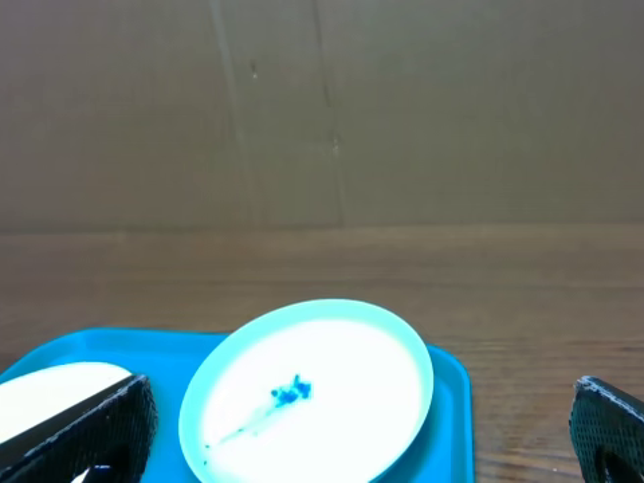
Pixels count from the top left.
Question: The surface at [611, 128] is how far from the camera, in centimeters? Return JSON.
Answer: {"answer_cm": 49.5}

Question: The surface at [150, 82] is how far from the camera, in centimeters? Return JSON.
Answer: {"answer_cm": 65.4}

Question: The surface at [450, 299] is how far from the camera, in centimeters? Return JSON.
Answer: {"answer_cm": 43.9}

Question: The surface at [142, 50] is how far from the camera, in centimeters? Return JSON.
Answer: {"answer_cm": 63.7}

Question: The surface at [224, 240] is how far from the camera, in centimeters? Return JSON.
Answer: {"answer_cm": 67.3}

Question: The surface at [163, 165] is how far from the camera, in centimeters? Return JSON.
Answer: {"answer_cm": 70.8}

